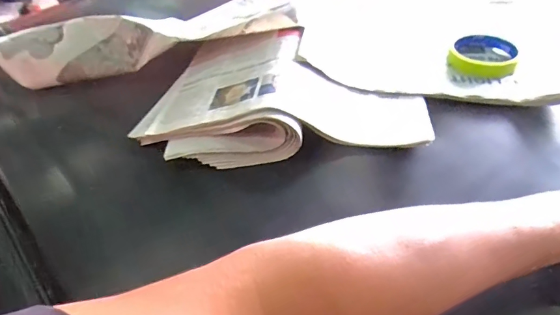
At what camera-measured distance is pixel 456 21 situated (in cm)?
85.2

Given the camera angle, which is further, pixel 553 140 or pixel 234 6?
pixel 234 6

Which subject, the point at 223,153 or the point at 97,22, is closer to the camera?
the point at 223,153

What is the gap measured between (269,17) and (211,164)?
0.228m

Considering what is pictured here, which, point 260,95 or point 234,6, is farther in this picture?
point 234,6

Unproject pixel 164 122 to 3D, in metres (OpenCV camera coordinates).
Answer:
(-0.131, -0.039, 0.474)

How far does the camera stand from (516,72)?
0.512 meters

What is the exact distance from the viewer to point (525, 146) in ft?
1.423

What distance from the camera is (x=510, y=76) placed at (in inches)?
20.11

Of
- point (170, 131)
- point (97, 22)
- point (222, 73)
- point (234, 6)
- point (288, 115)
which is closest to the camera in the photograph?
point (288, 115)

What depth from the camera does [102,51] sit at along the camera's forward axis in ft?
2.007

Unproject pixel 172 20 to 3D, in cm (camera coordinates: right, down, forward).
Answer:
(-20.8, -26.4, 80.9)

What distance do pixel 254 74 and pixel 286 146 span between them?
0.108 metres

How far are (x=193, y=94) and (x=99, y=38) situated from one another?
22.1 cm

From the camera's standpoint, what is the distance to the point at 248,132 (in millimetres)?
422

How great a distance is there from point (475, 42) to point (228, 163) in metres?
0.370

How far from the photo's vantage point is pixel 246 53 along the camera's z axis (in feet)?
1.714

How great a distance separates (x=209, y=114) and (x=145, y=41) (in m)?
0.205

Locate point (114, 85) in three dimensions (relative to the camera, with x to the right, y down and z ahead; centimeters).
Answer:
(-23.9, -10.4, 60.6)

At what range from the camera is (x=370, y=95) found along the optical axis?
487 mm

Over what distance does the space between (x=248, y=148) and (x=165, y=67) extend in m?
0.225

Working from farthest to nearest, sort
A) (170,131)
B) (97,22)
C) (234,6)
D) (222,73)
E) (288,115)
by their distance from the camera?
(234,6) → (97,22) → (222,73) → (170,131) → (288,115)

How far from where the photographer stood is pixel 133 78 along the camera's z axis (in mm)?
597
